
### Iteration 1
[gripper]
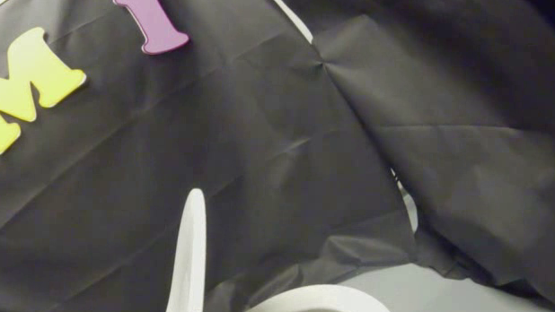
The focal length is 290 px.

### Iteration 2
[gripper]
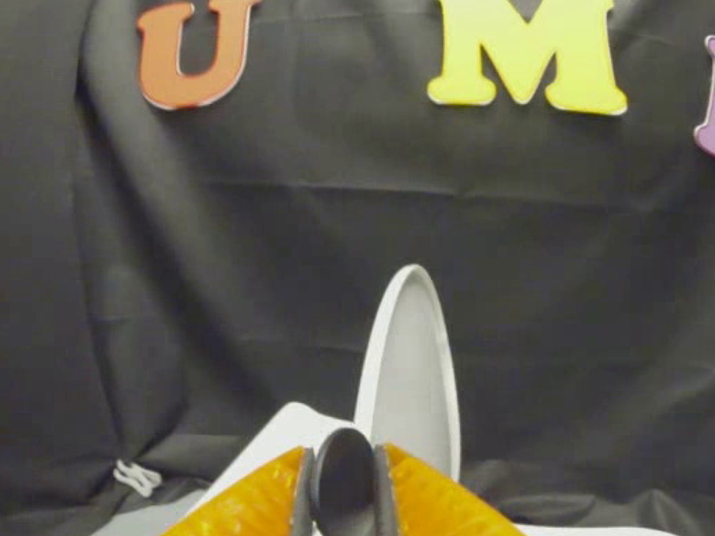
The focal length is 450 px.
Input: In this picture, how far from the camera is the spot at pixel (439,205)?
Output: Depth: 35.1 inches.
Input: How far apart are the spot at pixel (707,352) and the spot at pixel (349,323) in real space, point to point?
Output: Roughly 35.5 inches in a straight line.
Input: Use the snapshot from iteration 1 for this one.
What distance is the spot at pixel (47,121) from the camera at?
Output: Around 26.6 inches.
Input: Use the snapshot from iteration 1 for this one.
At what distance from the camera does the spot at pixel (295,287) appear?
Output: About 43.6 inches.
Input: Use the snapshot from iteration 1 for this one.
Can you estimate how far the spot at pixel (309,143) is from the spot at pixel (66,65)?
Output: Roughly 34.5 inches.
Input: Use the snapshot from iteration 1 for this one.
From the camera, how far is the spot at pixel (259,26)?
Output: Close to 37.0 inches.
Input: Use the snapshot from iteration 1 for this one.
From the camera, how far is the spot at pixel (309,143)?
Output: Close to 41.6 inches.
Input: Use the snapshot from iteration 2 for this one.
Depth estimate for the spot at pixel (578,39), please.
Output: I'd say 27.5 inches.
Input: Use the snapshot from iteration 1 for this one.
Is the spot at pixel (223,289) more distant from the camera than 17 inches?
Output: yes
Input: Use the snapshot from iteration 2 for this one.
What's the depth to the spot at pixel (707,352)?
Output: Close to 32.3 inches.
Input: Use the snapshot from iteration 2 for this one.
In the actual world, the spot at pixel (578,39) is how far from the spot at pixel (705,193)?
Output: Straight line: 18.5 inches.
